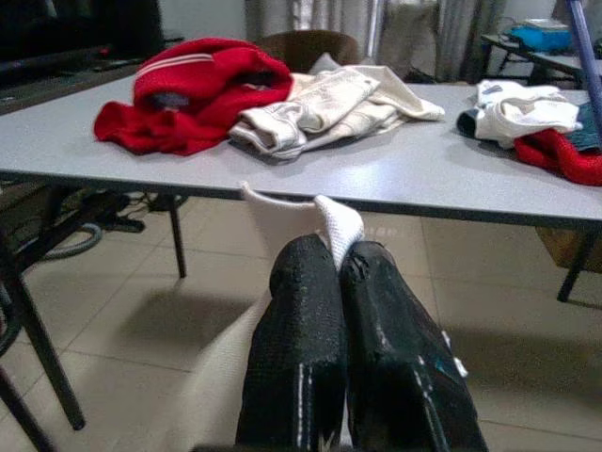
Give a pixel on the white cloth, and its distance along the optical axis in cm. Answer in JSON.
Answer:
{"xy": [333, 220], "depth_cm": 9.3}

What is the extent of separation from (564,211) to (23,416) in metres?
0.933

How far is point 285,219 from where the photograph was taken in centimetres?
11.8

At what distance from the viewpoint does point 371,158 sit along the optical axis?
52.5 cm

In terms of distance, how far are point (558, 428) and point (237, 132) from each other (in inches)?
39.35

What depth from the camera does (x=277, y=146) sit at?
46.5 centimetres

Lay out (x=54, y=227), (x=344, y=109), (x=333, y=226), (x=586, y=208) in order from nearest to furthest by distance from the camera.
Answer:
1. (x=333, y=226)
2. (x=586, y=208)
3. (x=344, y=109)
4. (x=54, y=227)

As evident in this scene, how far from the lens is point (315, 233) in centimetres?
9.3

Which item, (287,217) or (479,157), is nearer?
(287,217)

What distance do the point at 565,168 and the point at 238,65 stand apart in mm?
455

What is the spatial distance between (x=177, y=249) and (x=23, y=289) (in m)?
0.589

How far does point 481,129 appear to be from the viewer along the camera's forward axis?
0.555 metres

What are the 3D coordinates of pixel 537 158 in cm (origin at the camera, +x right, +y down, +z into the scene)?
(30.6, -9.1, 50.5)

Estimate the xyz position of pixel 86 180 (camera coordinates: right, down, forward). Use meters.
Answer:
(-0.263, -0.057, 0.458)

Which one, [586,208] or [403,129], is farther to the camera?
[403,129]

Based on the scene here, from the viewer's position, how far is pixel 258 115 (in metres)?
0.510

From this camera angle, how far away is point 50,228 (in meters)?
0.743

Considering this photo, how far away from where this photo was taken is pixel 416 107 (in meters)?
0.687
